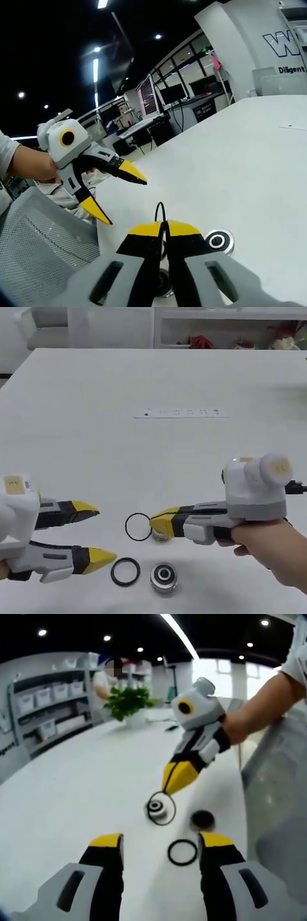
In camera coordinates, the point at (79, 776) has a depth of 405mm.
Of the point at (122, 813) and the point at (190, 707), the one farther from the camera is the point at (122, 813).
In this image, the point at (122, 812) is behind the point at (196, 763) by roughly 84mm.
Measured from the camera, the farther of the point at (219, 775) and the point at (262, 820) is the point at (219, 775).
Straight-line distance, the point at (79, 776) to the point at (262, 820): 515mm.
